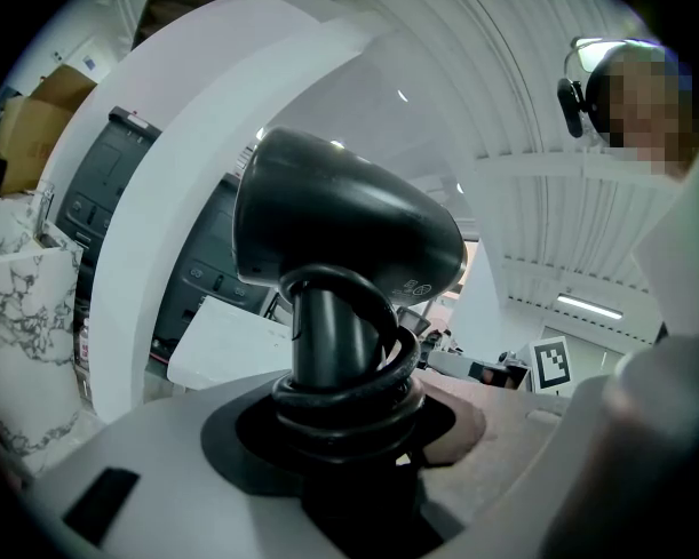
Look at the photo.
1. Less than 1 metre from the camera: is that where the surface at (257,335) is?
Yes
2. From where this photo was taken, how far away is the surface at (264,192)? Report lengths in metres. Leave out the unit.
0.06
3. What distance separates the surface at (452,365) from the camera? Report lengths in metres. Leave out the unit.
0.19
